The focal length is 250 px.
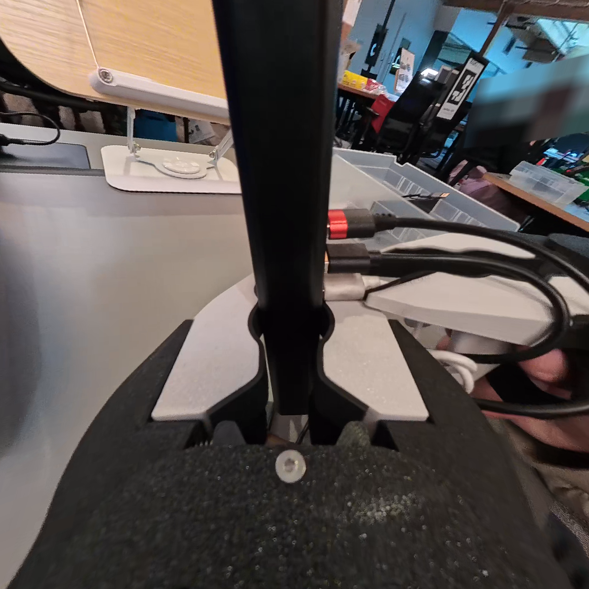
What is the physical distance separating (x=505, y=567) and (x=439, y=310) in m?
0.068

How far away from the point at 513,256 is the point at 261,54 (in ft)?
0.447

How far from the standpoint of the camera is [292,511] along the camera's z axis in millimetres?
43

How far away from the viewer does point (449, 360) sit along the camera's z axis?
109mm

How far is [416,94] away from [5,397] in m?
3.195

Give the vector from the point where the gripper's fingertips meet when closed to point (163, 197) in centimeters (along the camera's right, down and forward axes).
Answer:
(-19.5, -13.5, 22.7)

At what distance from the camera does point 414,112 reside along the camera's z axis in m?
2.508

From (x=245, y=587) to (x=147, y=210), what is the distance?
39.0 cm

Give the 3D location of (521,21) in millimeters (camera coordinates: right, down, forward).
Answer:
(4446, -5360, 4843)

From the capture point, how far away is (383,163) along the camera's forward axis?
531 millimetres

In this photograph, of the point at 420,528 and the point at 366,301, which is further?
the point at 366,301

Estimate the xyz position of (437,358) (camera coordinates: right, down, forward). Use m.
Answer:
(0.064, 0.028, 0.110)

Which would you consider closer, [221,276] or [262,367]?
[262,367]

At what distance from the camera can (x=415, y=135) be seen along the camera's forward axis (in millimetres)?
2775

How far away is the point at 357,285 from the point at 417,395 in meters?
0.045

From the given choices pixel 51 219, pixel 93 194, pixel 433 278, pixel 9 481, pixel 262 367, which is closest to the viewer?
pixel 262 367

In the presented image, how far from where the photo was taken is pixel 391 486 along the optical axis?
0.152ft

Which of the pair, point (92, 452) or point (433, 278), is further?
point (433, 278)

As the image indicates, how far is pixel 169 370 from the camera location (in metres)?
0.073

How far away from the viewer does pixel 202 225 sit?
13.62 inches

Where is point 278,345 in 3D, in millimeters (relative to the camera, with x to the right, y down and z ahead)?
(-7, 21, 101)

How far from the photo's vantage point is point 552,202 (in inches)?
49.67

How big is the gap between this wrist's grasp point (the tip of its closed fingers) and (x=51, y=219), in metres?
0.312

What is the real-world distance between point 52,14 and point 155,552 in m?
0.419

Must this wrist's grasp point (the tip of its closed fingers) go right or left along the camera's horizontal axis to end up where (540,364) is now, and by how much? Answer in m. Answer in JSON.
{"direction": "right", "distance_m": 0.116}

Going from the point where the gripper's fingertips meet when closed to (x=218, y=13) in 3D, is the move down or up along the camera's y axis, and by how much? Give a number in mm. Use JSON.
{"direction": "up", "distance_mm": 40}

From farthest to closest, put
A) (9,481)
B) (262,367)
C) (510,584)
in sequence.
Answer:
(9,481) > (262,367) > (510,584)
